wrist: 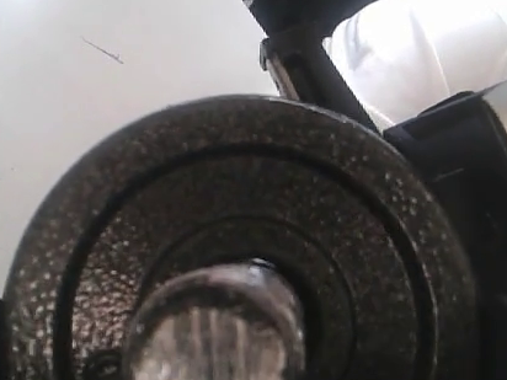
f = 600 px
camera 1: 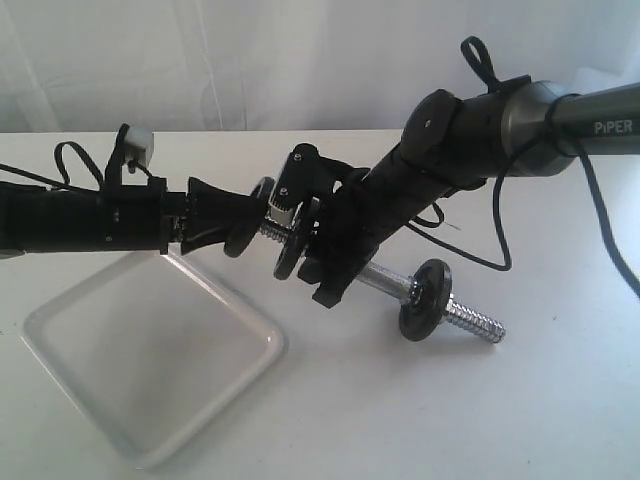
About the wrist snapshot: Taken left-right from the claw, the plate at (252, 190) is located 1 millimeter to the right.
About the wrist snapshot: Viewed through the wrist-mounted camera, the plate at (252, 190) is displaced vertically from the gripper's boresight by 29 millimeters up.
